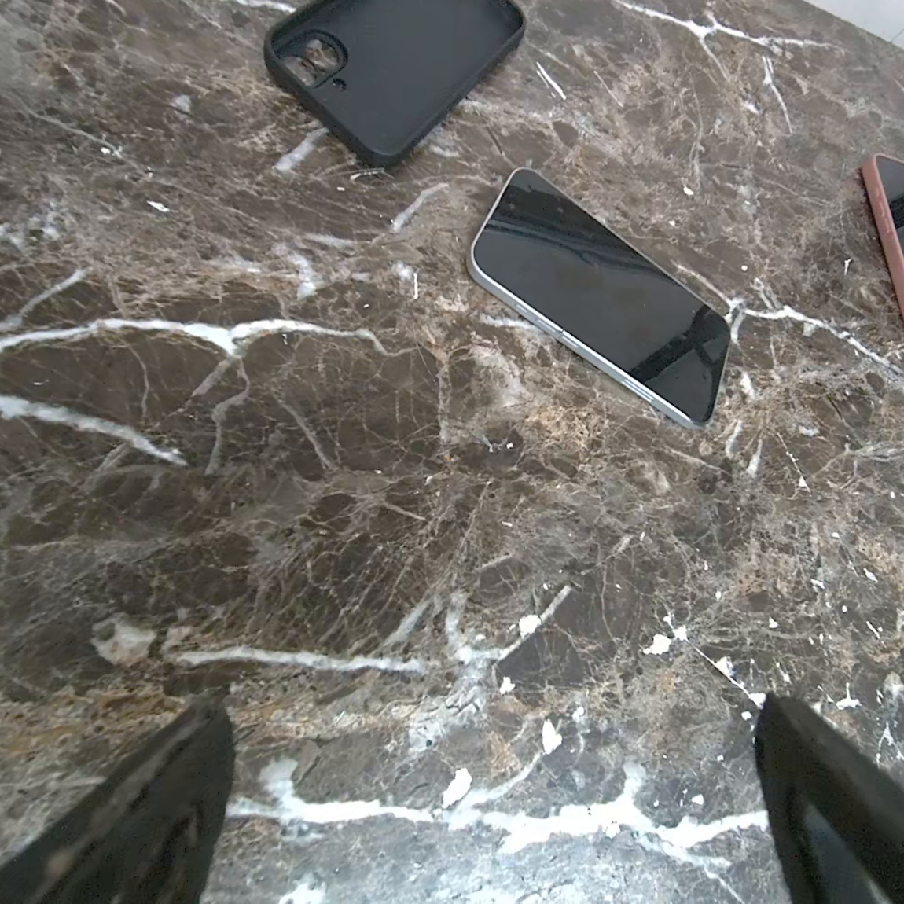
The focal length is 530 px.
(1) Which of the image's two halves, right or left, should you print if you want the bare phone in the print?
Solution: right
(2) Which side of centre would the bare phone appear on in a copy of this photo wrongly mirrored left-to-right once, right or left?
Solution: left
